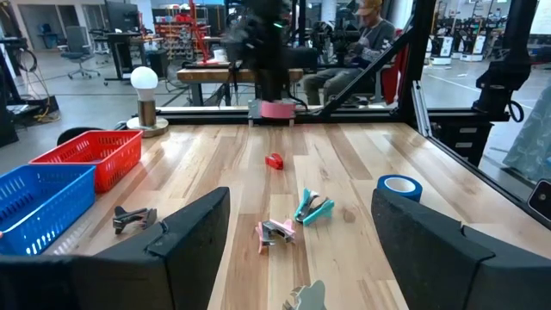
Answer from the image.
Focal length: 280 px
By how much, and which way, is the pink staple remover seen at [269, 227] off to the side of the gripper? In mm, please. left 21
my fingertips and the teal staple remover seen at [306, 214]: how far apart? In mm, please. 279
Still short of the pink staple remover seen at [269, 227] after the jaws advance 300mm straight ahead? No.
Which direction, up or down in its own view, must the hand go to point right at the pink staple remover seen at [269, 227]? down
